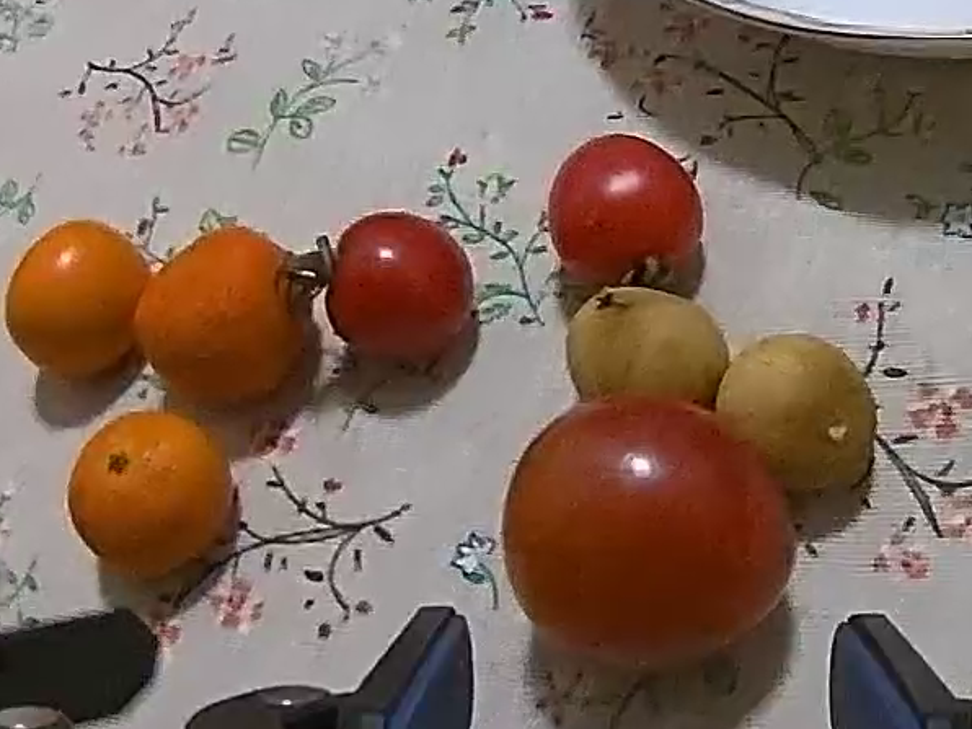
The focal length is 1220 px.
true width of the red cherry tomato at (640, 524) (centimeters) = 4
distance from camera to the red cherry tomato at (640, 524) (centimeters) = 16
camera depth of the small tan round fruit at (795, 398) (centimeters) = 19
